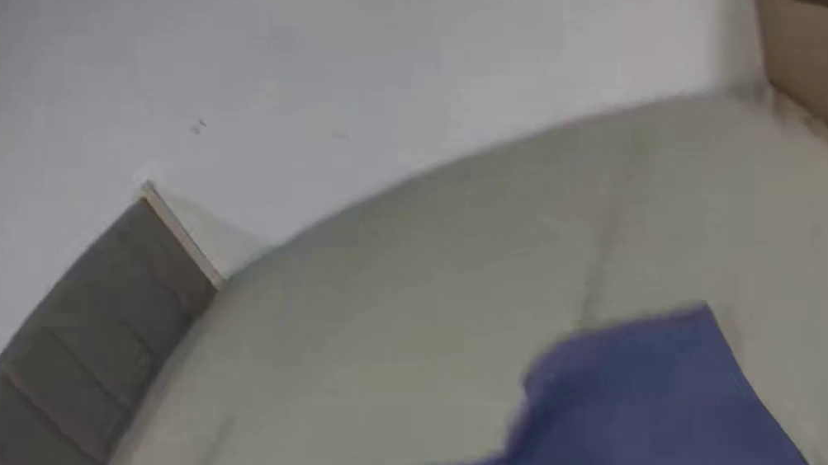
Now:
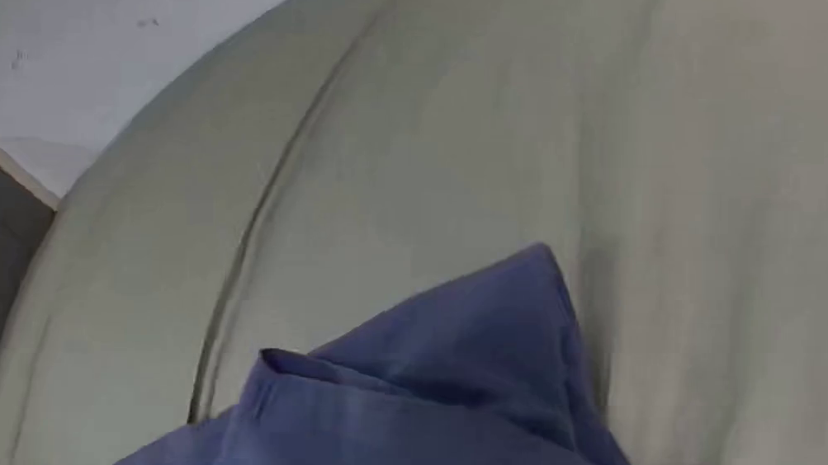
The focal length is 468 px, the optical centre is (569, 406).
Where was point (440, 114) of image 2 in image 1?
[729, 392]
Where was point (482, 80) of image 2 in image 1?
[760, 360]
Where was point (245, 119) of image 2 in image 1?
[489, 313]
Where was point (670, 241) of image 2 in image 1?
out of view
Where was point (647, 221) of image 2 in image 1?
out of view
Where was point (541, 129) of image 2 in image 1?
[826, 435]
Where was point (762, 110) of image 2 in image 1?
out of view
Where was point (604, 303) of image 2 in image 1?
out of view
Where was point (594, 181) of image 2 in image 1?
out of view
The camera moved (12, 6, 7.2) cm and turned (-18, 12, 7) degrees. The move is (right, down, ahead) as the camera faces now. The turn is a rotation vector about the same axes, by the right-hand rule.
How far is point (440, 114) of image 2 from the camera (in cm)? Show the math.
Match in image 1: (729, 392)
Lens distortion: too large to triangulate
Depth ≈ 25.0 cm
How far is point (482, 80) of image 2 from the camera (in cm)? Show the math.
Match in image 1: (760, 360)
Lens distortion: too large to triangulate
Depth ≈ 25.6 cm
